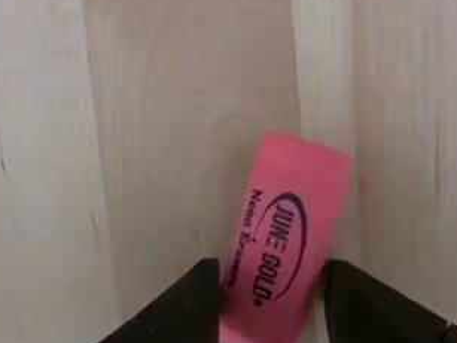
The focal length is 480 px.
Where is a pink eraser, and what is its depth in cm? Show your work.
Position in the image: (298, 190)
Edges: (235, 238), (323, 266)
Size in pixels = sqrt((323 - 235)**2 + (266 - 238)**2) = 92 px
True size ~ 1.8 cm
Depth = focal length * true size / size in pixels = 480 * 1.8 / 92 = 9.4 cm
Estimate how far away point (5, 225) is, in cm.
10.9
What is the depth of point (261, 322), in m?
0.098
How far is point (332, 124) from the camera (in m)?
0.093
